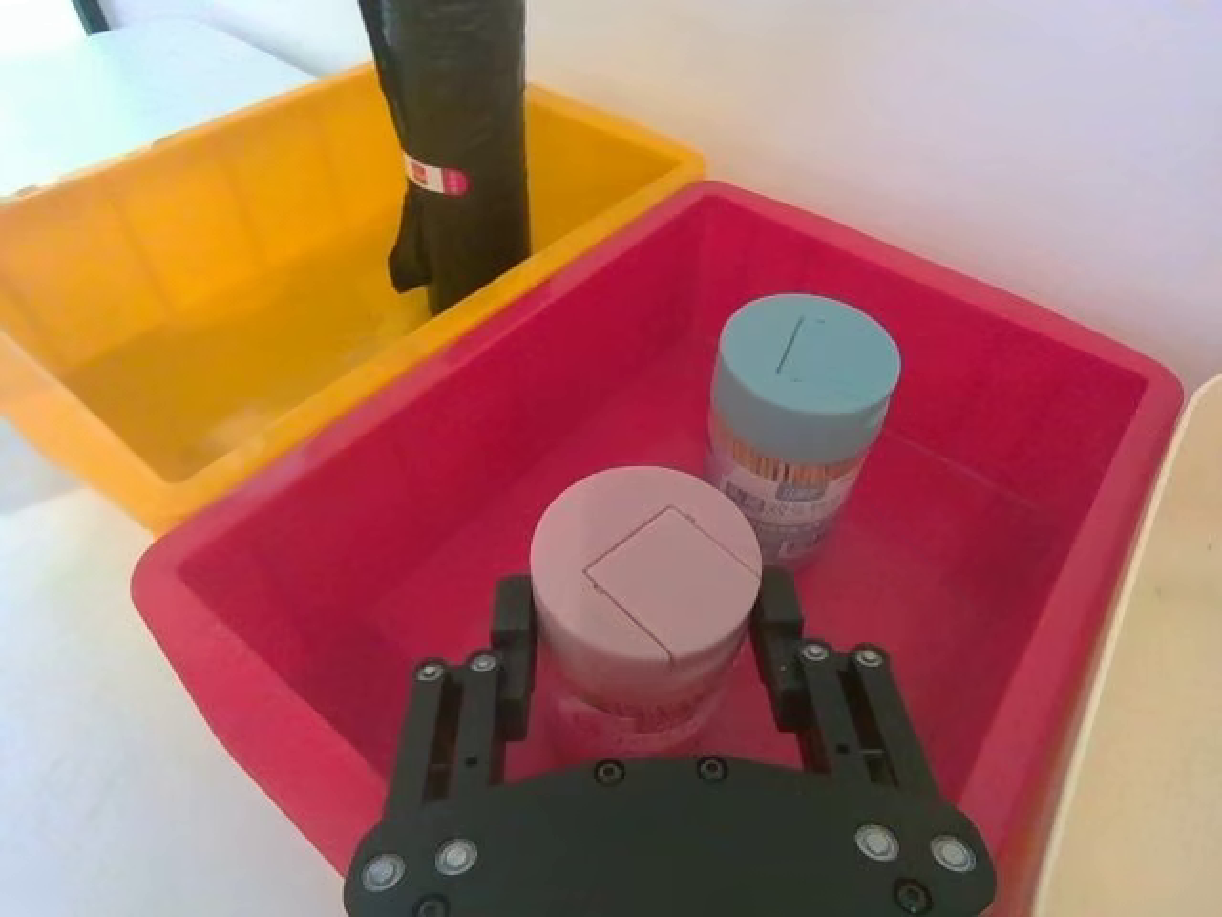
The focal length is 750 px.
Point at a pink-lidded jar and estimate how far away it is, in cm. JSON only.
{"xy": [644, 575], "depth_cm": 15.6}
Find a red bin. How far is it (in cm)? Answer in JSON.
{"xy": [231, 575], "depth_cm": 18.5}
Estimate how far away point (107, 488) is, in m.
0.190
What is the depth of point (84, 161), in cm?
42.2
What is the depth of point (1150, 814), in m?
0.207
